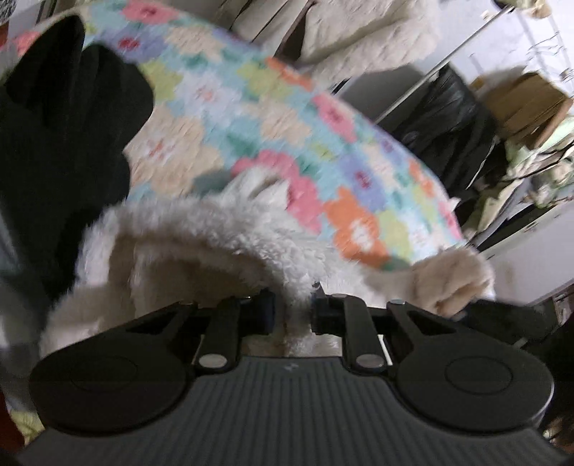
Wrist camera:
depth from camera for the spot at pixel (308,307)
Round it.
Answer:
Relative to the camera, the spot at pixel (308,307) sits at a depth of 11 centimetres.
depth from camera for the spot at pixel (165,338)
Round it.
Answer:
Relative to the camera, the spot at pixel (165,338) sits at a depth of 7 centimetres.
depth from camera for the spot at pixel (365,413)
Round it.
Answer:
Relative to the camera, the spot at pixel (365,413) sits at a depth of 4 centimetres.
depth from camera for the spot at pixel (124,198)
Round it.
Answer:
Relative to the camera, the spot at pixel (124,198) sits at a depth of 23 centimetres.
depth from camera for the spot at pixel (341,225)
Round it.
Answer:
Relative to the camera, the spot at pixel (341,225) sits at a depth of 44 centimetres.
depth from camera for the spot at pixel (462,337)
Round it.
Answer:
Relative to the camera, the spot at pixel (462,337) sits at a depth of 6 centimetres.
